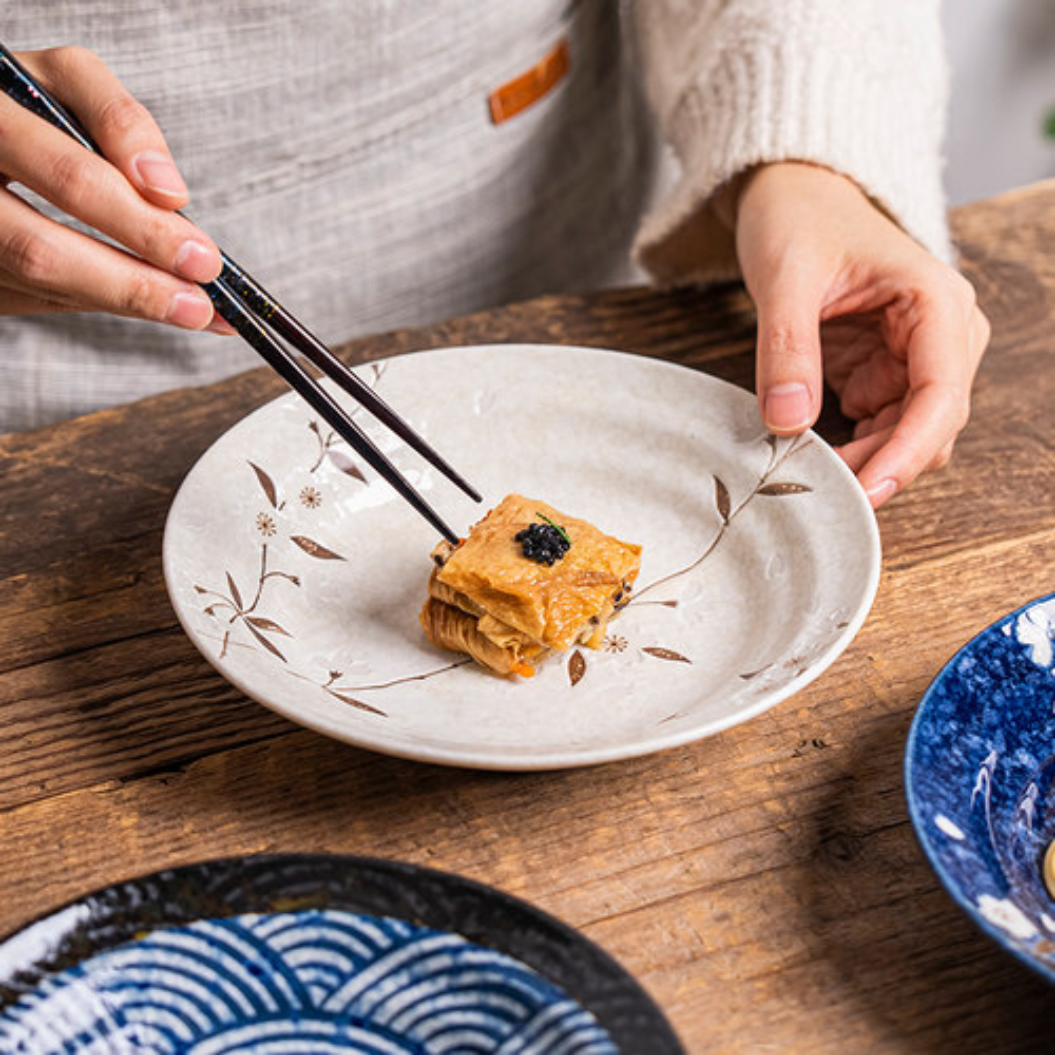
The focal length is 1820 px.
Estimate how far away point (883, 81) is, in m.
0.641
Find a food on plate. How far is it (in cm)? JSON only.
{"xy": [526, 587], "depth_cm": 49.1}
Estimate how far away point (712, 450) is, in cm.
55.0
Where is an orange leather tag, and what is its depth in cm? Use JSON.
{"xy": [528, 85], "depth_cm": 71.9}
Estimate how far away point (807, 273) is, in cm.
56.7
